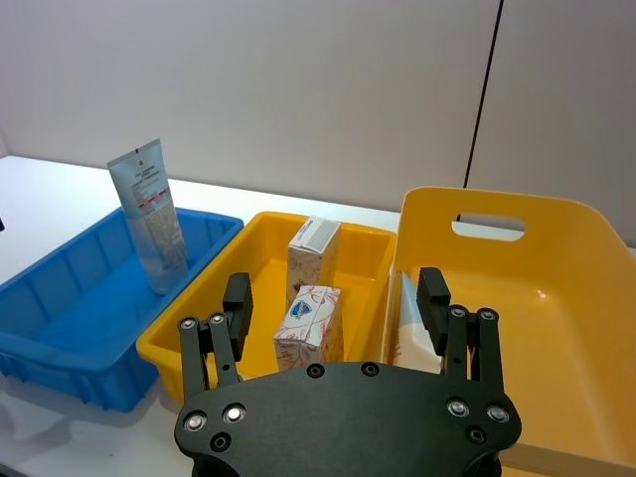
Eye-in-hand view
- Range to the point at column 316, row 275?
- about 383 mm
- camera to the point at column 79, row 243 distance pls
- about 459 mm
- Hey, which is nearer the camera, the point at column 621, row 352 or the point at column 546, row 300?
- the point at column 621, row 352
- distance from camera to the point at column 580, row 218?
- about 413 mm
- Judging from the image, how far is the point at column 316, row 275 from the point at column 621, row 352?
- about 272 mm
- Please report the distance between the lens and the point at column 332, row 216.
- about 630 mm
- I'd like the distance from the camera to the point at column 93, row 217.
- about 636 mm
